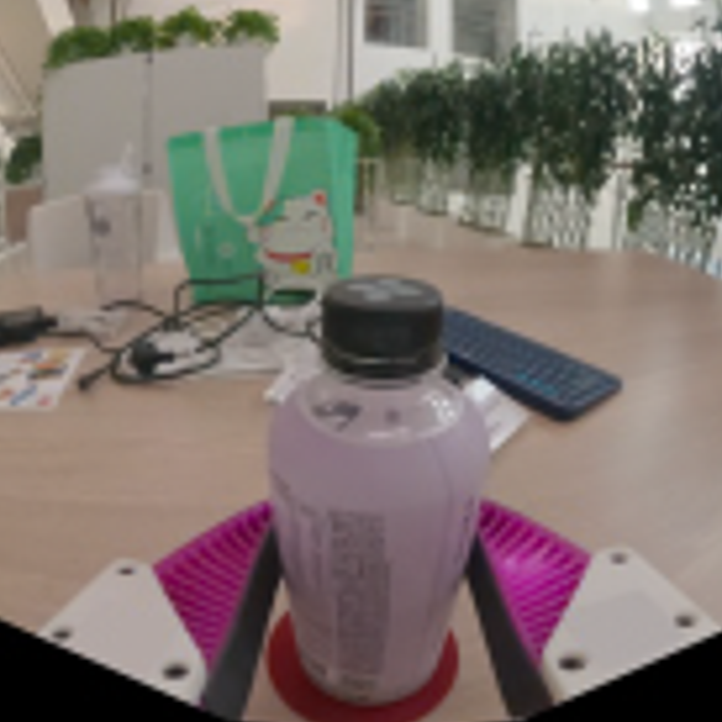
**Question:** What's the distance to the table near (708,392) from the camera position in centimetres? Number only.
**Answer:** 41.0

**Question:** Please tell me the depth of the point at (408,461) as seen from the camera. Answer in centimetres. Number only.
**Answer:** 9.9

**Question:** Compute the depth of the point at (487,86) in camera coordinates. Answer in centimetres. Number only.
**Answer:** 310.4

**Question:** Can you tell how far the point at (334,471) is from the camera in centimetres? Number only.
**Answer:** 10.1

